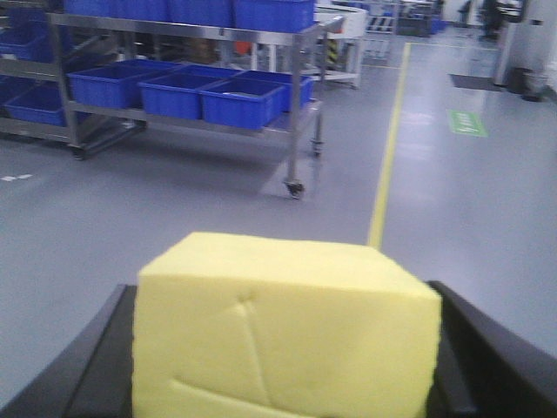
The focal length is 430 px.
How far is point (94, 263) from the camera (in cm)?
179.8
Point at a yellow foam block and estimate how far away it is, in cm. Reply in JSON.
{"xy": [254, 326], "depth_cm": 7.9}
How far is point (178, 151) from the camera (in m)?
2.895
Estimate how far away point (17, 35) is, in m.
2.848
